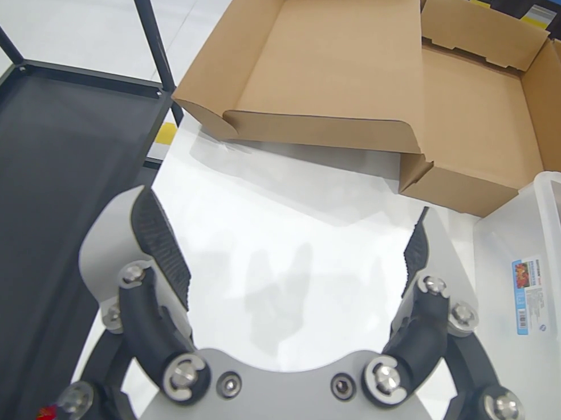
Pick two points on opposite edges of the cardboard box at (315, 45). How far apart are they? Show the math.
Real span ~ 24.5 cm
Opposite edges: (208, 38), (421, 53)
Span in the image = sqrt((421 - 208)**2 + (53 - 38)**2) = 214 px
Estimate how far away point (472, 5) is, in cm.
36.5
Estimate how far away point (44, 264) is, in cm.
40.1
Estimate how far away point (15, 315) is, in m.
0.371
